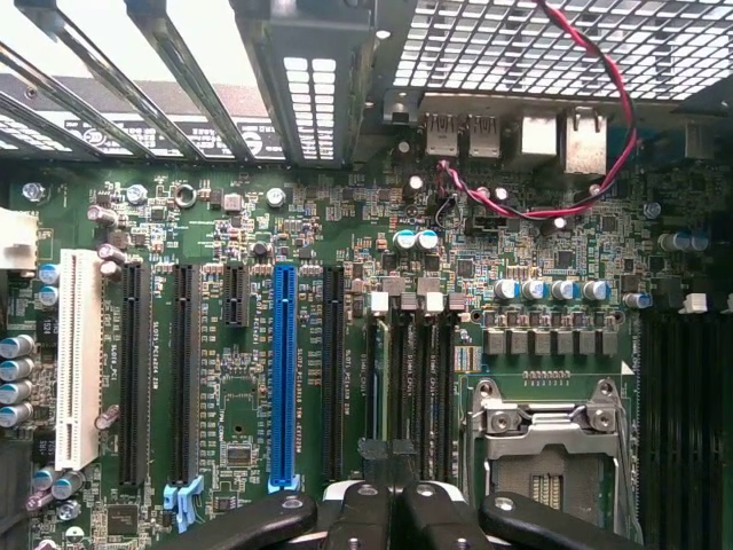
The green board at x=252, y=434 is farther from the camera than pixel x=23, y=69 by 3.2 inches.
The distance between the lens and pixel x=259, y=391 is 7.6 inches.
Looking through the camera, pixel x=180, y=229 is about 7.6 inches away.
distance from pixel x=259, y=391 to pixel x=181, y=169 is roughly 4.0 inches
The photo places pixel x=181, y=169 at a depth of 7.6 inches.
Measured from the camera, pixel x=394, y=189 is 7.9 inches away.
